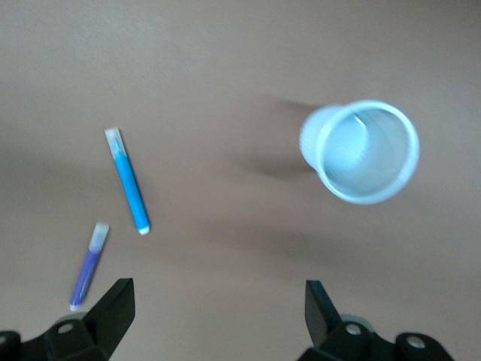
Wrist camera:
- Would pulling the blue marker located at (128, 181) to the left bring it closer to the centre of the photo?
- No
- A speaker who always confuses left and right asks for 'the right one' of the blue marker located at (128, 181) and the cup located at (361, 150) in this picture. Which do they actually want, the cup located at (361, 150) or the blue marker located at (128, 181)?
- The blue marker
